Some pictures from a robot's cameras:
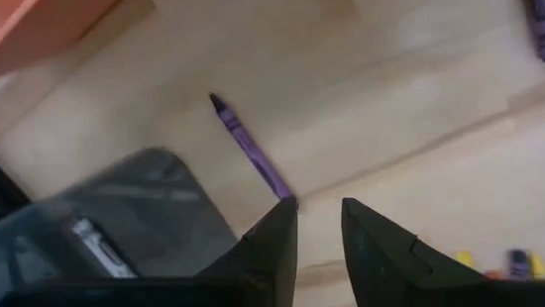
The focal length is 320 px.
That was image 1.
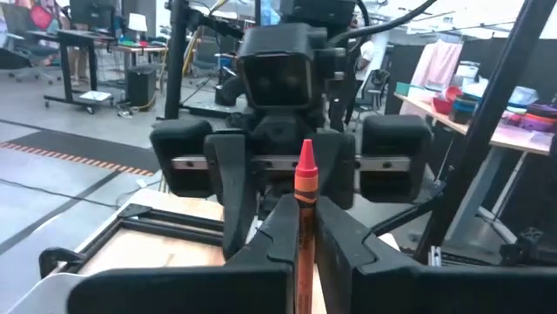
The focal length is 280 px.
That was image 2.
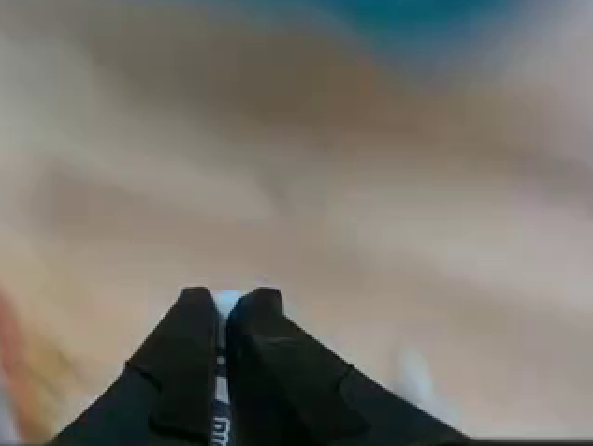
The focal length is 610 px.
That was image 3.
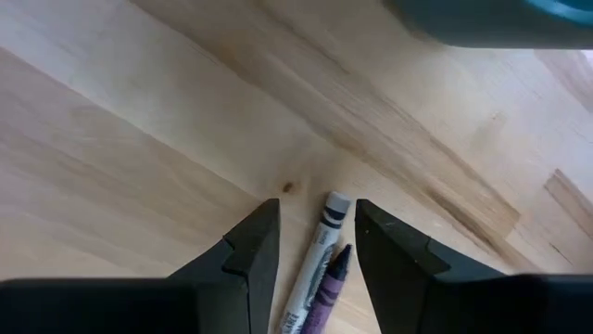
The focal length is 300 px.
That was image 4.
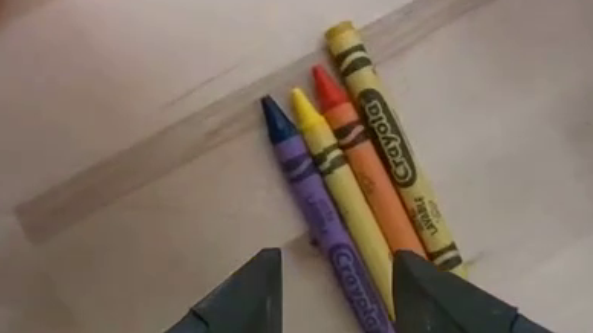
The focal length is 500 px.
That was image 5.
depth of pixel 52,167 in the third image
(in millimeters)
221
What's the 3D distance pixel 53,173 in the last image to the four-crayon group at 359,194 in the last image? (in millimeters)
83
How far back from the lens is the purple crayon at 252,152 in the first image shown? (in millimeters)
205
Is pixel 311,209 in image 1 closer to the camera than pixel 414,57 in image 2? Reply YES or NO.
YES.
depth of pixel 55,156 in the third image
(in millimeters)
220
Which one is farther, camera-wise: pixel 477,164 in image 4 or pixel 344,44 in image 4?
pixel 477,164 in image 4
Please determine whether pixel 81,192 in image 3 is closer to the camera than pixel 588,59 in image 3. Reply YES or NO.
NO.
